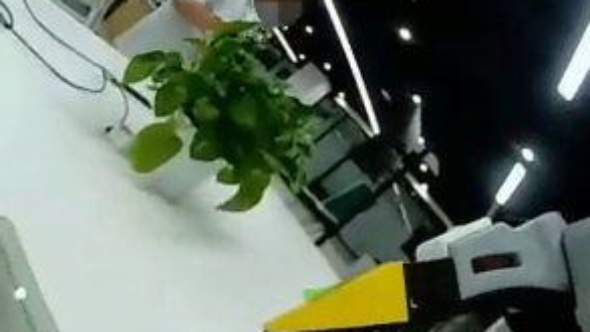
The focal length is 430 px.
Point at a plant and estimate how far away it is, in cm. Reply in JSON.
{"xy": [240, 115], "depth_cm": 61.7}
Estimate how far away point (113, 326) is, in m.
0.369
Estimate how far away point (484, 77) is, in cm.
365.6
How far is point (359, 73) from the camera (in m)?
5.231
